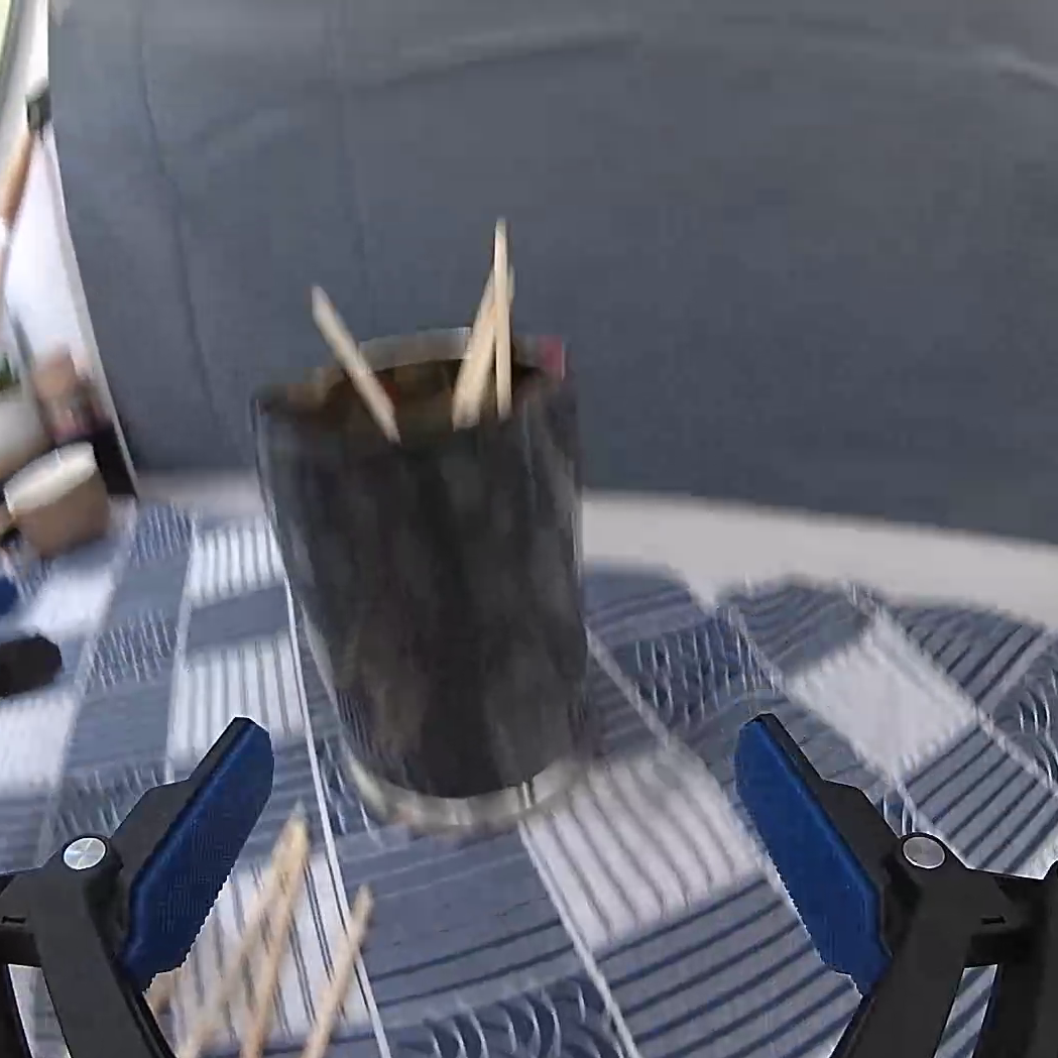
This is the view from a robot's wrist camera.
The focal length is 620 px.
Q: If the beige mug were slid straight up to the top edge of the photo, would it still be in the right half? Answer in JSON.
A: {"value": "no"}
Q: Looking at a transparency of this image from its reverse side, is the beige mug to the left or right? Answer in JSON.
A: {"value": "right"}
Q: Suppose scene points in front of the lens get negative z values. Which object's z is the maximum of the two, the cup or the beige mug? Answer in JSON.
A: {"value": "the cup"}
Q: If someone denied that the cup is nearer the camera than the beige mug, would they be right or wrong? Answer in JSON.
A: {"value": "wrong"}
